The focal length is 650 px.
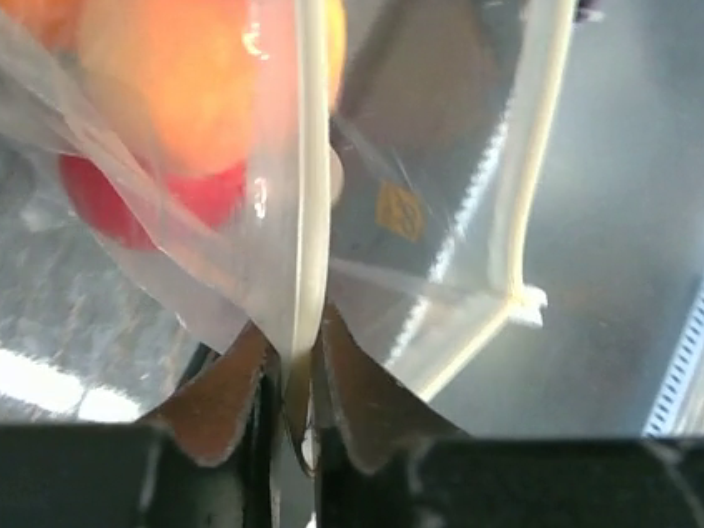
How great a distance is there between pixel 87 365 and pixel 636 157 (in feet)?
1.65

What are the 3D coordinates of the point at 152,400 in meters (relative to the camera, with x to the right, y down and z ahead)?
(-0.114, 0.078, 0.369)

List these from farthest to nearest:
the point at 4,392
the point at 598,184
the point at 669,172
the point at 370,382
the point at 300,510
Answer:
the point at 669,172 > the point at 598,184 > the point at 300,510 > the point at 4,392 > the point at 370,382

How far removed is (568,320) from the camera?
58.3 centimetres

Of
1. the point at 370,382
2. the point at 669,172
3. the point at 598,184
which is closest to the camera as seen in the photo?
the point at 370,382

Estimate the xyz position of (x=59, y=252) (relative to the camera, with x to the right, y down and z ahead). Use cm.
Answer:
(-15.0, -0.6, 32.4)

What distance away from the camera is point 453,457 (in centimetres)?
3.4

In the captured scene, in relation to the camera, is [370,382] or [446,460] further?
[370,382]

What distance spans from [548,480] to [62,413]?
0.35 m

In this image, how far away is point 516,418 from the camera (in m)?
0.56

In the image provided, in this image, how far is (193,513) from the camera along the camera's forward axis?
0.156 feet

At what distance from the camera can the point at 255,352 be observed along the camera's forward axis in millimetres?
110

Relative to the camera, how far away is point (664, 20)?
60.5 centimetres

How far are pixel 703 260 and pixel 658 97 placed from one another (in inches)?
7.56

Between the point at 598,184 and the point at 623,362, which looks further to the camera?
the point at 623,362

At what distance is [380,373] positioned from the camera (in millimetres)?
102

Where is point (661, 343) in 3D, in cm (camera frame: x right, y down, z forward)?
(30.9, 7.9, 68.0)

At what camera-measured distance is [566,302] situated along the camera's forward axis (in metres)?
0.58

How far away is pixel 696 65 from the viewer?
645 mm

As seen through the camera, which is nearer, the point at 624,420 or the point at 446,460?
the point at 446,460

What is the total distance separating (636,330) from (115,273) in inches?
19.87

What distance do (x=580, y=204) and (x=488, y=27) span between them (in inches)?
7.53

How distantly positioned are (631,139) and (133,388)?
479 mm
